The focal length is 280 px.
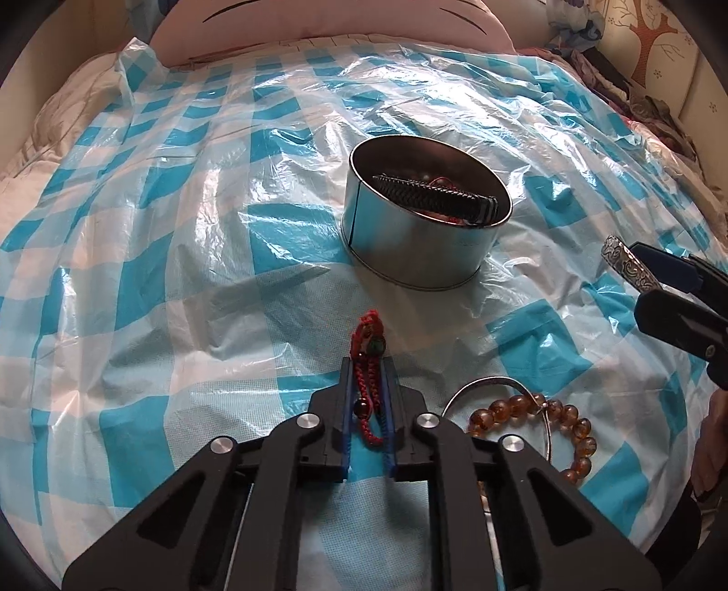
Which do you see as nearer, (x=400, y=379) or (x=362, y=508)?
(x=362, y=508)

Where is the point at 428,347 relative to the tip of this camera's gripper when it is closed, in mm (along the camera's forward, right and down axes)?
(2, 33, -10)

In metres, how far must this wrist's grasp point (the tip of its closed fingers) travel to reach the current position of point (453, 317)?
0.06

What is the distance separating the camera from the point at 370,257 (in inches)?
6.03

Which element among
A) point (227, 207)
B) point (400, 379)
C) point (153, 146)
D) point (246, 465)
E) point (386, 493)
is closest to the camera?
point (246, 465)

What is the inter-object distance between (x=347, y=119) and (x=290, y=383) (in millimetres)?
249

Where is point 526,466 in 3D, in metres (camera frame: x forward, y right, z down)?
(0.055, 0.044, 0.045)

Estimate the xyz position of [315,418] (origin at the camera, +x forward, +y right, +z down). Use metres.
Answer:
(0.079, -0.014, 0.037)

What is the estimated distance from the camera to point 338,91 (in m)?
0.32

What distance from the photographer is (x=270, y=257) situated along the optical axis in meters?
0.14

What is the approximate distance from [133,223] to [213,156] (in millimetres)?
88

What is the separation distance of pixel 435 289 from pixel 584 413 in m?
0.12

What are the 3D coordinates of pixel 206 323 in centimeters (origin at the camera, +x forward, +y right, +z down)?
(12.8, -7.9, 1.4)

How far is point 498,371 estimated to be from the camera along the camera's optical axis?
0.13m

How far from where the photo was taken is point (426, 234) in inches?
4.93

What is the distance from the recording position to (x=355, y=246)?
0.16 meters

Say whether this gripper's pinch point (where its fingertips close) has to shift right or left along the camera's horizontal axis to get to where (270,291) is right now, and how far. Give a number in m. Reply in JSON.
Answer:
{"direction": "left", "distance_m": 0.045}

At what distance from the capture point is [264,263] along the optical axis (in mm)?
139

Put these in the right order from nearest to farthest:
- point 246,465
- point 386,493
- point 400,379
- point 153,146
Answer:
point 246,465
point 386,493
point 400,379
point 153,146

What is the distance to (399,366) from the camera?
0.13 m

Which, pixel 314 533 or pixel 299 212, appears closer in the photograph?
pixel 314 533

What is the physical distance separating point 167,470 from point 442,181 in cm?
23.6

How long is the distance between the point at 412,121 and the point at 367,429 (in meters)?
0.28

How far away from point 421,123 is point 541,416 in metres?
0.28

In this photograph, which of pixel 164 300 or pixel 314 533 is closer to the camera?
pixel 314 533

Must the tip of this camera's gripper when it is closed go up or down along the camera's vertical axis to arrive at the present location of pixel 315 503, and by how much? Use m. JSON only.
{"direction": "down", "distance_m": 0.036}

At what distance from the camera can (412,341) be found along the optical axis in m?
0.13
